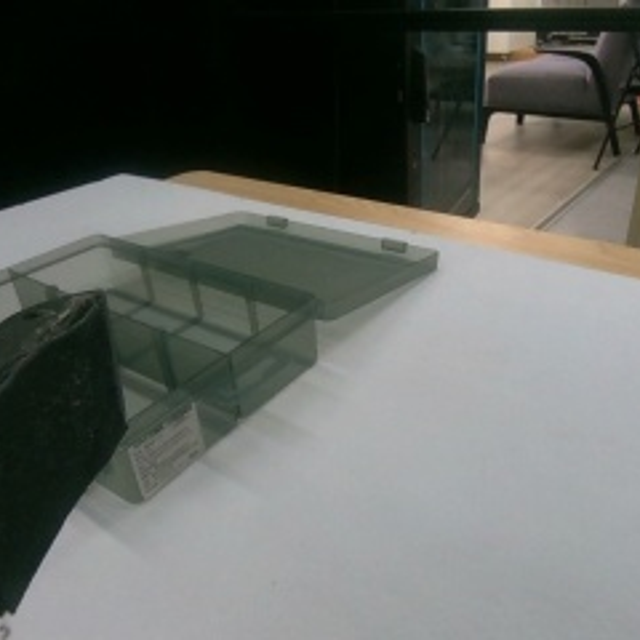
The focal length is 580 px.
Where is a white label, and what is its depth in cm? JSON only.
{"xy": [166, 452], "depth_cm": 24.3}
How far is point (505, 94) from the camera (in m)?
3.048
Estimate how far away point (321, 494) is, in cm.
24.0
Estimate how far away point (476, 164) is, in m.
2.216
